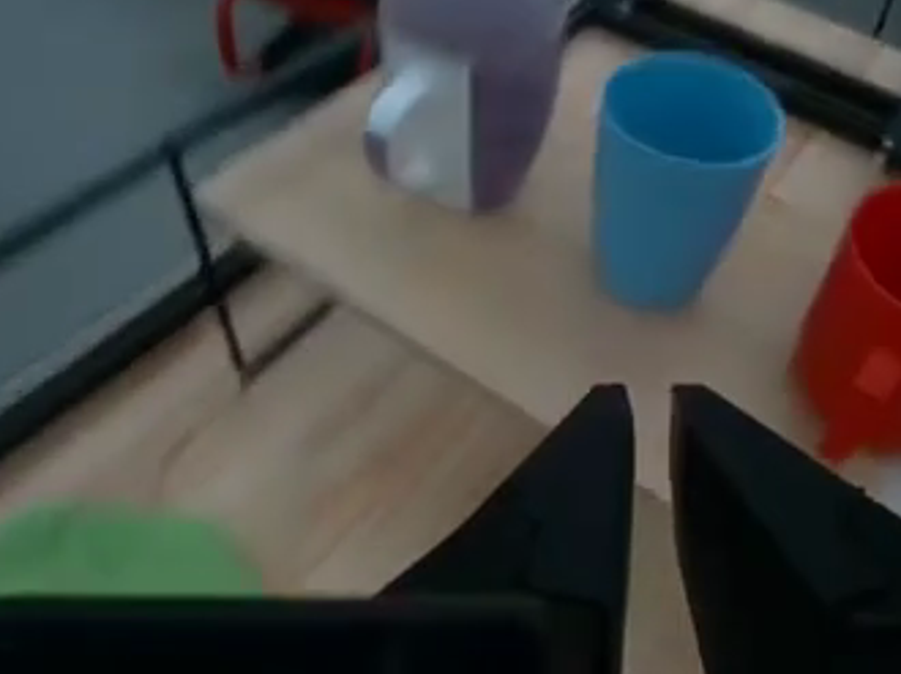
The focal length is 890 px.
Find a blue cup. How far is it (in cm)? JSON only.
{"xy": [692, 124], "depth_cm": 40.1}
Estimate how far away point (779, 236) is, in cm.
47.5
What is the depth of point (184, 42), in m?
2.419
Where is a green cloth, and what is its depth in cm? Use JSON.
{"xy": [96, 549], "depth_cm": 44.7}
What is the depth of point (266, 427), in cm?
51.9
